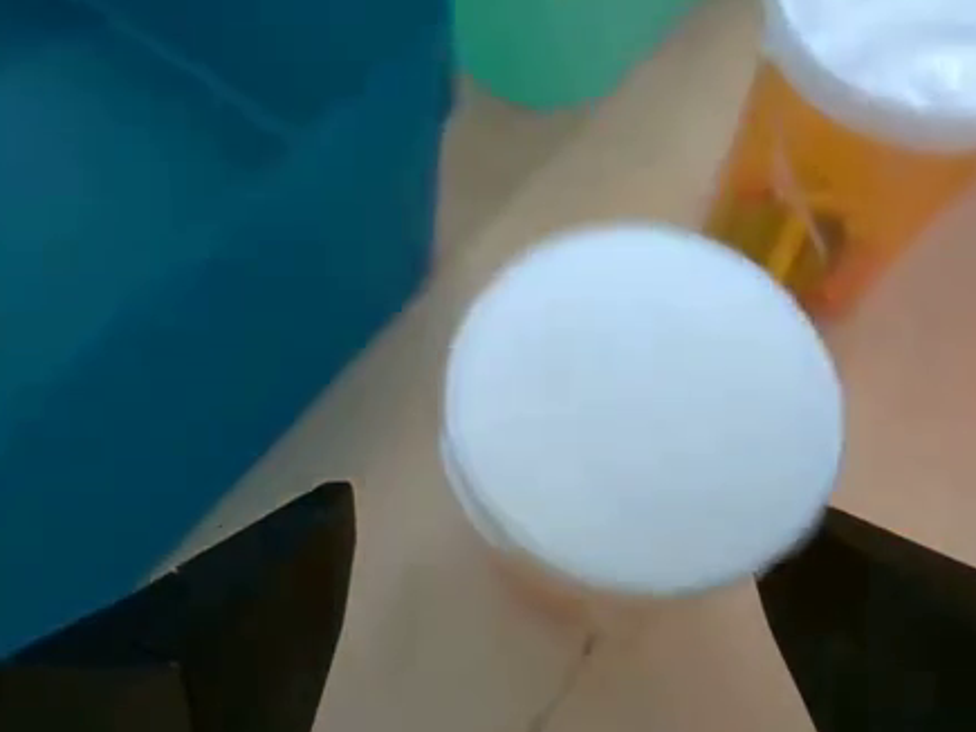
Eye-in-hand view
Input: Suppose the white cap at (x=645, y=394) and a cup placed at the exact middle of the image trade positions. Which way does the cup travel, right or left?
Output: Right
Input: For a person standing where the camera is and facing the same way, which hand, left or right, is farther from the blue bin at (x=97, y=180)?
Output: Right
